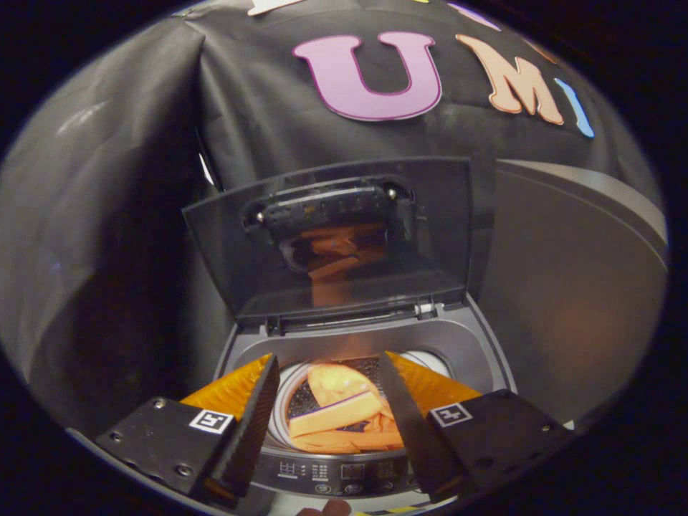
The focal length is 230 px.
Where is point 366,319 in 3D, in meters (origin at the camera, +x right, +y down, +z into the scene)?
(0.032, 0.098, 0.314)

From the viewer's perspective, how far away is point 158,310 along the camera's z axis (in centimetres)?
24.2

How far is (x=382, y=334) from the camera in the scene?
297mm

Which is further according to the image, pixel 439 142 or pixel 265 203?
pixel 439 142

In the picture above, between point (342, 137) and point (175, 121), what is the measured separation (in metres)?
0.332

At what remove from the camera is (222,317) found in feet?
1.114

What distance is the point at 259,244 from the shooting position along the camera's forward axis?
260mm

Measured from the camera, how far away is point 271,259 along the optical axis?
0.271 m

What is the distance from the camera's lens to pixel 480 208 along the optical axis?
46.6 cm

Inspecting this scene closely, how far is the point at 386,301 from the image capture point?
0.304 m

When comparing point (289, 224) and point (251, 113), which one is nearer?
point (289, 224)

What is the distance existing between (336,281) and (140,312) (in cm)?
26.5

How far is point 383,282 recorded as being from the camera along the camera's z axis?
29.3cm

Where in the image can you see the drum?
(289, 387)

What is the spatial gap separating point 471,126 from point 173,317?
0.681m

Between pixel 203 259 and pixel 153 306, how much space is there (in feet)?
0.359

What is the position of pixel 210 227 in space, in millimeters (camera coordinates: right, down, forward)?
(-155, -42, 241)
